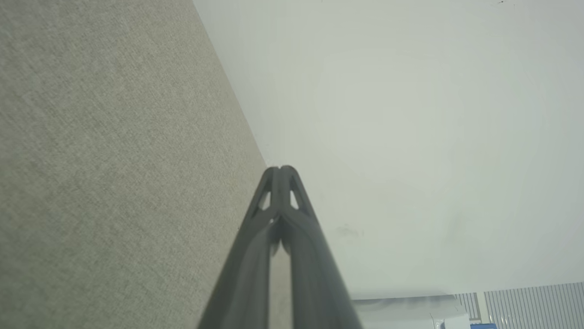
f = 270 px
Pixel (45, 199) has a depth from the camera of 13.6 cm.
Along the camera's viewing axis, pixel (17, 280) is 12.1 cm out.
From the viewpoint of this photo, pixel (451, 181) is 79.1 cm away.
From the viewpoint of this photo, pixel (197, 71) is 31.2 cm away.
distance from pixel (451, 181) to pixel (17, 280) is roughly 89.9 cm
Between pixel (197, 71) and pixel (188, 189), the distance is 14.8 cm.
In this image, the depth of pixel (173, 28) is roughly 27.8 cm.
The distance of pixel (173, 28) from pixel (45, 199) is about 21.7 cm.
